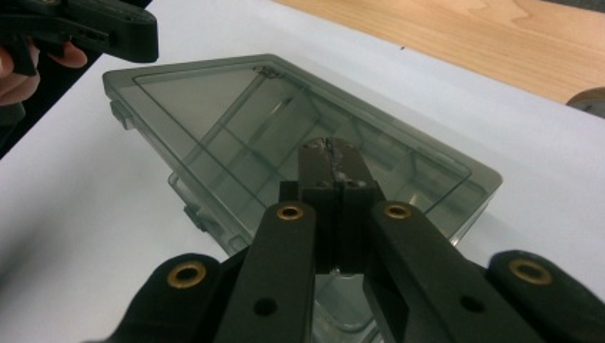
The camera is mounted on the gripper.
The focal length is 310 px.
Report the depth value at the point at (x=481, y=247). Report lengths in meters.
0.194 meters
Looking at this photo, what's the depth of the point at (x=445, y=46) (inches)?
11.2 inches
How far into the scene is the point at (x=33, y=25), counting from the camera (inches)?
5.8 inches
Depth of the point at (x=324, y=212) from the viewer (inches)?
3.4 inches
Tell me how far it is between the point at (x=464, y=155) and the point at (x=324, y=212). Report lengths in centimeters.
15.3 centimeters
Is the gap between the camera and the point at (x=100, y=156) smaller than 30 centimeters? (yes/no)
no
